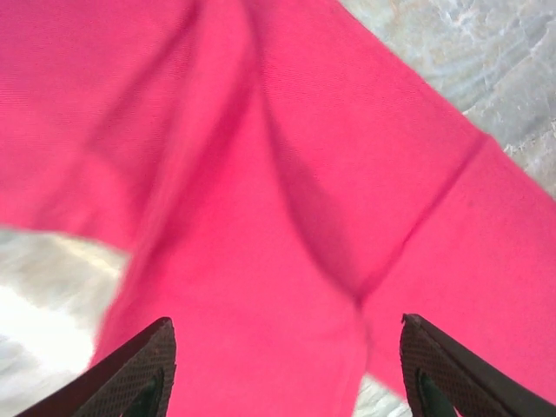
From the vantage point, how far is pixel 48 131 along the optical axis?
234 mm

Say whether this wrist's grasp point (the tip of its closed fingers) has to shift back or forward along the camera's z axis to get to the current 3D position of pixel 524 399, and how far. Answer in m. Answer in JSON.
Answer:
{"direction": "back", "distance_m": 0.041}

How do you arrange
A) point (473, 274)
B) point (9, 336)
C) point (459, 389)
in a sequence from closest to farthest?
point (459, 389), point (9, 336), point (473, 274)

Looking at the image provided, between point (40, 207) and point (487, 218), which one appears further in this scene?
point (487, 218)

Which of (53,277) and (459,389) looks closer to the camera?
(459,389)

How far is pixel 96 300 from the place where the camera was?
9.48 inches

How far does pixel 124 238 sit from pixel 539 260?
333 mm

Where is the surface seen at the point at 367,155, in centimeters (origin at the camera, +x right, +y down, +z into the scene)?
(6.6, -4.2, 26.3)

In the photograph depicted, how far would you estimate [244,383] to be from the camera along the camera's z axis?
0.256m

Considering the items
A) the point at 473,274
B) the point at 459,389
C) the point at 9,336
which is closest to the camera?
the point at 459,389

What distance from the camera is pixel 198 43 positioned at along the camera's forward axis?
0.245 m

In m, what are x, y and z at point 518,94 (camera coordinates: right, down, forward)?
(0.196, -0.095, 0.280)

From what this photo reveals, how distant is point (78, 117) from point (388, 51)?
235 mm

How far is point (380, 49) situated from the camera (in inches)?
10.38

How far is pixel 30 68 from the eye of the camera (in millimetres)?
231

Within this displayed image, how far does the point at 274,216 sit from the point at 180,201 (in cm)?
6.9

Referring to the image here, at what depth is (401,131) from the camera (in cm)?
26.7

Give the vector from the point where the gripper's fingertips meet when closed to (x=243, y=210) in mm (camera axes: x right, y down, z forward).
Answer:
(-30, -34, 154)

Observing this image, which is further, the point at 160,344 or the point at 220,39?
the point at 220,39

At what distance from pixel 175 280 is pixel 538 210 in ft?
0.976

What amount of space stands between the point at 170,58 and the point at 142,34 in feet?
0.084

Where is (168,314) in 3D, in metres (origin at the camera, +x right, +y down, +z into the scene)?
(-0.081, 0.075, 0.244)

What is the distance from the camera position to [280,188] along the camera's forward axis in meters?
0.253

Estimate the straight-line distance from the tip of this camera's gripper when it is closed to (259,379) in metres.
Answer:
0.188

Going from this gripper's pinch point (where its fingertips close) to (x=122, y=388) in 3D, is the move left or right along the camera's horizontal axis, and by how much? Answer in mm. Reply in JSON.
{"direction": "left", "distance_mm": 32}

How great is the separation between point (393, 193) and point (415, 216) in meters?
0.027

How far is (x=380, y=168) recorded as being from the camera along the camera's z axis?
0.869 ft
